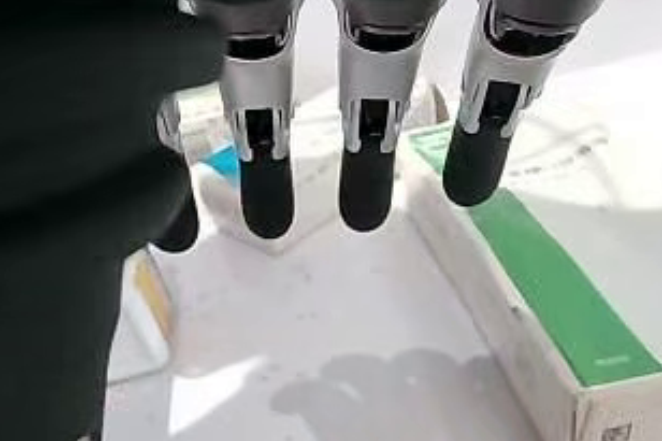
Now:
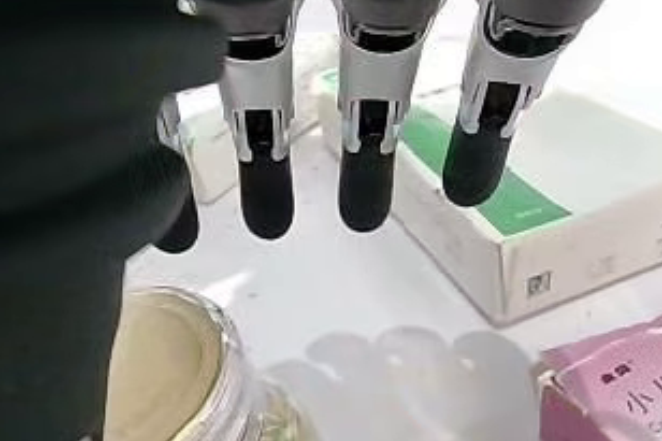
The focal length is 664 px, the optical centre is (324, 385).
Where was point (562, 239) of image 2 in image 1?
[649, 395]
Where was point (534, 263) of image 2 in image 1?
[613, 416]
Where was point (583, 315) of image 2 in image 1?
out of view
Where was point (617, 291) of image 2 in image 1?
out of view
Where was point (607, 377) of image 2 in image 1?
out of view
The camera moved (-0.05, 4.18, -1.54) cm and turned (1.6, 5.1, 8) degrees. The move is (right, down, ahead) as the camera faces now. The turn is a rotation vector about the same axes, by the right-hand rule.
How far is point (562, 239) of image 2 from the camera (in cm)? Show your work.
Match in image 1: (649, 395)
Lens distortion: small
Without the rotation = (649, 395) rotated by (-1.6, -5.1, -8) degrees = (578, 373)
Disparity in y = 373 - 239 = 134 px
Pixels from centre = 373 - 385 = -12 px
Depth = (focal length × move down - pixels from centre × move ahead) / disparity = (664 × 4.18 - (-12) × (-1.54)) / 134 = (2775.52 - 18.48) / 134 = 2757.04 / 134 = 20.6 cm
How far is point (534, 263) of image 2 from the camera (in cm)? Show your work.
Match in image 1: (613, 416)
Lens distortion: small
Without the rotation = (613, 416) rotated by (-1.6, -5.1, -8) degrees = (548, 398)
Disparity in y = 398 - 263 = 135 px
Pixels from centre = 398 - 385 = 13 px
Depth = (focal length × move down - pixels from centre × move ahead) / disparity = (664 × 4.18 - 13 × (-1.54)) / 135 = (2775.52 - (-20.02)) / 135 = 2795.54 / 135 = 20.7 cm
